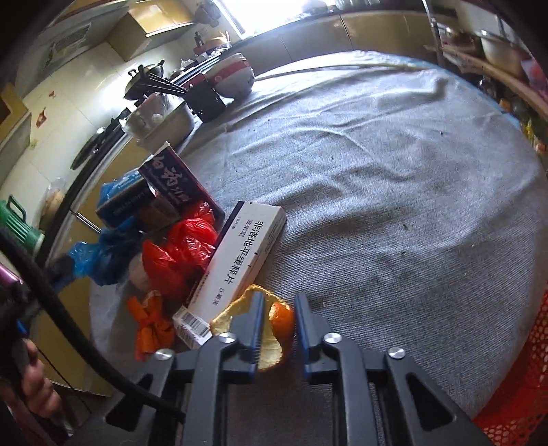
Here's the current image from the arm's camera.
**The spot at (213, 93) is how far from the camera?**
0.403 metres

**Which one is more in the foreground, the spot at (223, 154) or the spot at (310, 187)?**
The spot at (310, 187)

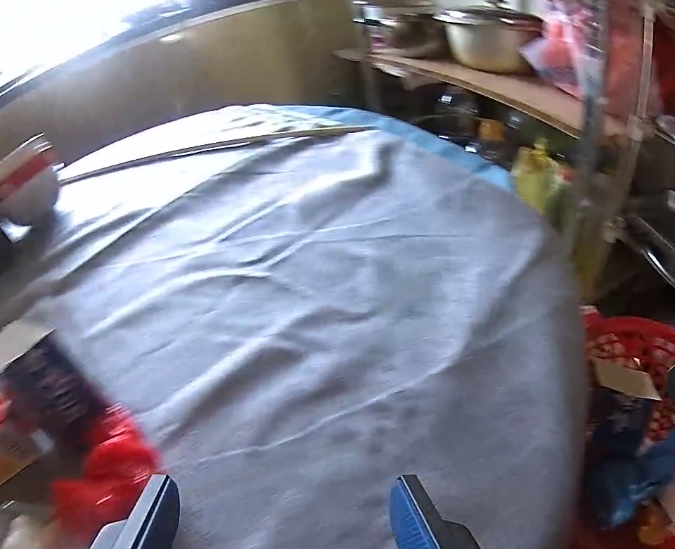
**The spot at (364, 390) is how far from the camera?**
0.244 metres

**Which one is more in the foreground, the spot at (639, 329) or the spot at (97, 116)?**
The spot at (639, 329)

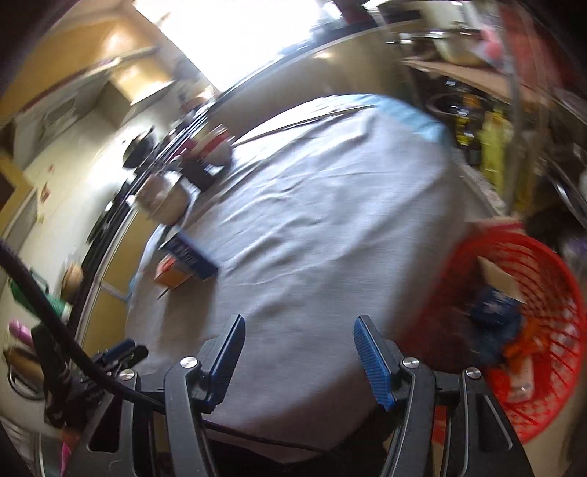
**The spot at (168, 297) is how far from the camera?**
0.395 metres

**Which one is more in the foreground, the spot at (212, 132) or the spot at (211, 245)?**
The spot at (211, 245)

